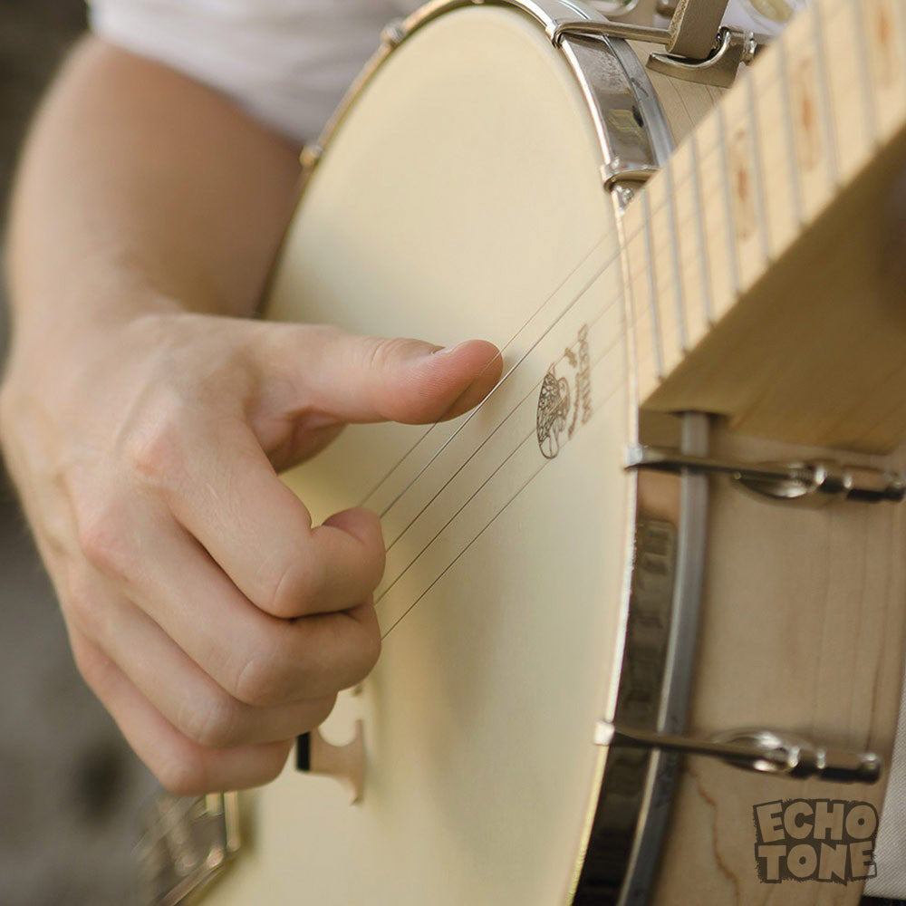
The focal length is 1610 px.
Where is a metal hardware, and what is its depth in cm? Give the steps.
Location: (755, 753)
Endpoints: (594, 731), (882, 769)
Apparent span = sqrt((882 - 594)^2 + (769 - 731)^2) = 290 px
True span: about 8.5 cm
Distance = focal length * true span / apparent span = 1610 * 8.5 / 290 = 47.2 cm
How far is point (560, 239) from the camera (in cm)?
54.5
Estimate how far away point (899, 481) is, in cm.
48.5
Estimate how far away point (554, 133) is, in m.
0.56
